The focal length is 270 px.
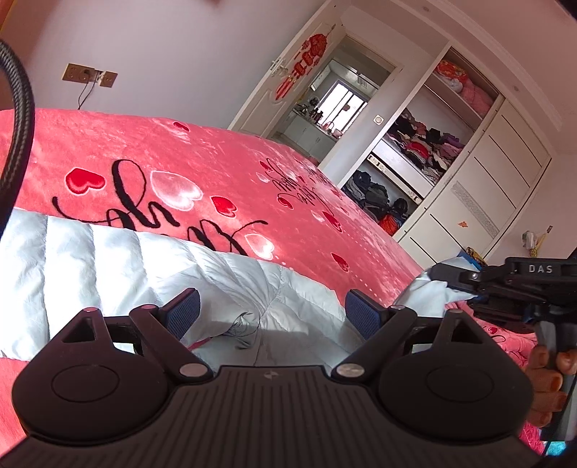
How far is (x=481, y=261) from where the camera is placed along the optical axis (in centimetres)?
185.1

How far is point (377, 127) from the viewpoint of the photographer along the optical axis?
7.535ft

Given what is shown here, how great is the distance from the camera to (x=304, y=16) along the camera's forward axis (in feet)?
5.744

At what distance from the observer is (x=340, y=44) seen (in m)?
2.523

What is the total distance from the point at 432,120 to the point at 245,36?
74.50 inches

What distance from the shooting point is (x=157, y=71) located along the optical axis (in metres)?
1.266

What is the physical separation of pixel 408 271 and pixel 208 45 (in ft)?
5.659

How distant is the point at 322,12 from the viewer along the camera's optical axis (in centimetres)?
179.6

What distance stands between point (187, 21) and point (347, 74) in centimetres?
244.0

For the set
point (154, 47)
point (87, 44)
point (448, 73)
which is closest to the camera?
point (87, 44)

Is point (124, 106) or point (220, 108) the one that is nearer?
point (124, 106)

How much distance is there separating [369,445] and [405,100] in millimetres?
2638

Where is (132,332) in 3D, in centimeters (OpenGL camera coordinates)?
(-5.0, -3.5, -8.3)

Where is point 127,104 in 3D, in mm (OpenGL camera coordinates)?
(-850, 755, -1279)

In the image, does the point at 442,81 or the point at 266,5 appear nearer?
the point at 266,5

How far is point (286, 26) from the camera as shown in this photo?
1736mm

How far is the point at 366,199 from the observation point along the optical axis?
8.125 feet

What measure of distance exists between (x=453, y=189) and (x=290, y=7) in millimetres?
2073

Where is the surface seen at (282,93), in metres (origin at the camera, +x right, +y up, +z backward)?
(0.082, 1.393, -2.440)

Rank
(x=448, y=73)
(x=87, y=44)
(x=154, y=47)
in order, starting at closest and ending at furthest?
(x=87, y=44), (x=154, y=47), (x=448, y=73)

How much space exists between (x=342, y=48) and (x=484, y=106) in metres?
1.730

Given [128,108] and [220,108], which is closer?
[128,108]

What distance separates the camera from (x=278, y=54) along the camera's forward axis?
1984 millimetres
